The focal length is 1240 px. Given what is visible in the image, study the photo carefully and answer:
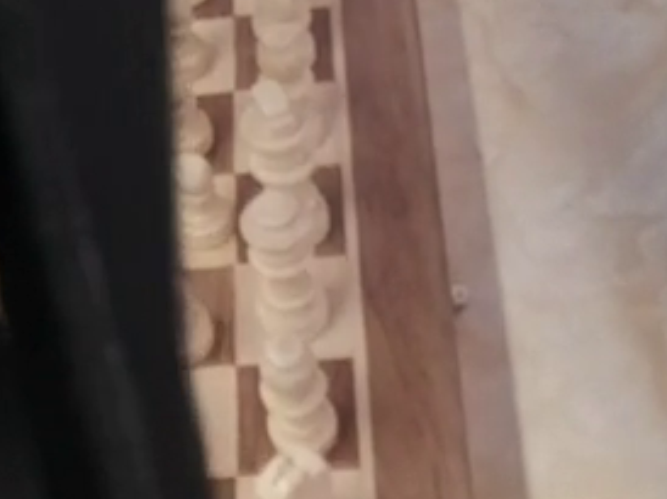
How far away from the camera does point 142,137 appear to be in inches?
3.58

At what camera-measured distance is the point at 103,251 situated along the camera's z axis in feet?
0.285

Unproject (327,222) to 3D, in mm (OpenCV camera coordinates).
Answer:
(-2, -7, 330)

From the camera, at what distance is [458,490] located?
289 millimetres

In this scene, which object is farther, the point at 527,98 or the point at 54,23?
the point at 527,98

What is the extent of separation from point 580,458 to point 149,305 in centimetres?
24.6

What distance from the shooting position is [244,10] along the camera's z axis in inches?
15.01

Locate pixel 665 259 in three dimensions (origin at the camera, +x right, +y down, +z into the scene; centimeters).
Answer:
(9.4, 0.3, 34.8)

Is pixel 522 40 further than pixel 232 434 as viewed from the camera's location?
Yes

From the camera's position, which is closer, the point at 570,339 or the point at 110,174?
the point at 110,174

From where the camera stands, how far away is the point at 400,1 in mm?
378

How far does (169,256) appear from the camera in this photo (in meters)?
0.091

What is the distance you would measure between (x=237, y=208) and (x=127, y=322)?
9.91 inches

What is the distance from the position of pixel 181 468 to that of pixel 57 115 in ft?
0.088

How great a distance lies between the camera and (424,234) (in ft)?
1.082

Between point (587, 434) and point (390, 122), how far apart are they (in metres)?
0.102

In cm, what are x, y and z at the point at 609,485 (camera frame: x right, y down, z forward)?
(7.1, 6.0, 31.2)

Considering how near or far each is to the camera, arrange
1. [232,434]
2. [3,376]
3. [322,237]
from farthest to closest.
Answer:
1. [322,237]
2. [232,434]
3. [3,376]

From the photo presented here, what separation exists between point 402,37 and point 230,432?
13.6cm

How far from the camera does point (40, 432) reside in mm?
94

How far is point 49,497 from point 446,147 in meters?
0.290

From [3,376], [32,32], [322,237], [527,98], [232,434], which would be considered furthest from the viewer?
[527,98]

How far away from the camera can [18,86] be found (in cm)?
8.6
